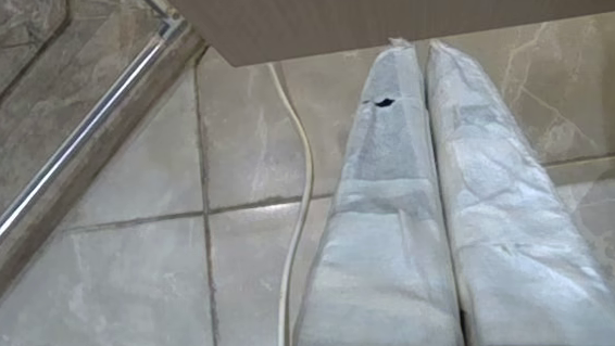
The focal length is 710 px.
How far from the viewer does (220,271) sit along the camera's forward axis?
2.026 feet

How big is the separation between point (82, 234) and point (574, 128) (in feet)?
1.45

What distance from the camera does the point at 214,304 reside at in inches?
24.10

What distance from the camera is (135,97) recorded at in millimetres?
626

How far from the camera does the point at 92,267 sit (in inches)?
24.64

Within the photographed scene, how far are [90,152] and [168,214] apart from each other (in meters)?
0.09

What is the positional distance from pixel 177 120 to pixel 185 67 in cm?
5.1

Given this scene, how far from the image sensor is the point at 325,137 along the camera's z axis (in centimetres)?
63.9

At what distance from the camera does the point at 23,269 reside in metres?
0.63

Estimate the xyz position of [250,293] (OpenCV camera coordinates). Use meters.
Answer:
(-0.049, 0.102, 0.611)

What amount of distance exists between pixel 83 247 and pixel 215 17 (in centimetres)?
33.5

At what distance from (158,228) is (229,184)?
0.07 m

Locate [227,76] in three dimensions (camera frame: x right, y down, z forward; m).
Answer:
(-0.075, -0.089, 0.656)

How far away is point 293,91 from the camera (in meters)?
0.65

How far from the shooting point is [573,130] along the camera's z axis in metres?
0.61

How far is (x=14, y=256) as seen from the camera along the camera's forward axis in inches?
24.15

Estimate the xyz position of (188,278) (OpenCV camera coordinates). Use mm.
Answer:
(-102, 90, 618)
